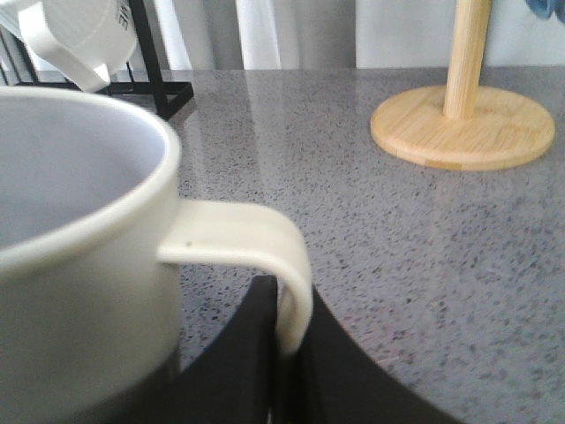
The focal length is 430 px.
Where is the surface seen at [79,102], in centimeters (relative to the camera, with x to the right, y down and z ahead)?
(-5.1, -2.5, 10.8)

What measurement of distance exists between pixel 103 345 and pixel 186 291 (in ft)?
0.516

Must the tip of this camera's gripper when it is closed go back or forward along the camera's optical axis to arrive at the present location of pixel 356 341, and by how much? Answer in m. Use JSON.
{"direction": "back", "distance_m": 0.036}

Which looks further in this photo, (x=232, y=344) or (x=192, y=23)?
(x=192, y=23)

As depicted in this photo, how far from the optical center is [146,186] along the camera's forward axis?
2.89 inches

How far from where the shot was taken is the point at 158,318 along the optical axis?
8.3cm

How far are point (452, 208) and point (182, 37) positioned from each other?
411 millimetres

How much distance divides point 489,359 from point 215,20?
0.490 meters

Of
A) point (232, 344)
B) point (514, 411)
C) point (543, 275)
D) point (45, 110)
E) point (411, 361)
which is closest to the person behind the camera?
point (232, 344)

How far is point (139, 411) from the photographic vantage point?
2.35 inches

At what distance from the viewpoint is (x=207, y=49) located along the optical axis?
0.552m

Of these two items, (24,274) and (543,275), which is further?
(543,275)

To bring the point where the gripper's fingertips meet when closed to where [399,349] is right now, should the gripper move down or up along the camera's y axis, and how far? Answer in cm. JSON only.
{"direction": "down", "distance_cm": 3.0}

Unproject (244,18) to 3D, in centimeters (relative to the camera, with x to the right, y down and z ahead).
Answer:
(-4.7, -21.2, 49.8)

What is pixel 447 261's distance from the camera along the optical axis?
223 millimetres

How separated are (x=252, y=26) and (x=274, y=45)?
0.109ft

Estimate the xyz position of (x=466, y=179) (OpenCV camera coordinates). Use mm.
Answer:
(117, -15, 282)

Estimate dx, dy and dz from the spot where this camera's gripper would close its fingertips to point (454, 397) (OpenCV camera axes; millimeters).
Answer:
(63, 41, 47)

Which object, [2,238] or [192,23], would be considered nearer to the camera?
[2,238]

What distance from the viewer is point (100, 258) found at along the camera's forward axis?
0.065 metres

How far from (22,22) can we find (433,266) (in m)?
0.298

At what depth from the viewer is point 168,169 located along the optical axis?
8.0 cm

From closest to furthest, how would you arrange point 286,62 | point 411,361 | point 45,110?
point 45,110 < point 411,361 < point 286,62

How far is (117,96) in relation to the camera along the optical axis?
470mm

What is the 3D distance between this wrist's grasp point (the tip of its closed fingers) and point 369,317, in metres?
0.093

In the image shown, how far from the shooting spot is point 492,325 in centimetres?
18.9

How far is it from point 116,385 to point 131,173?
51 mm
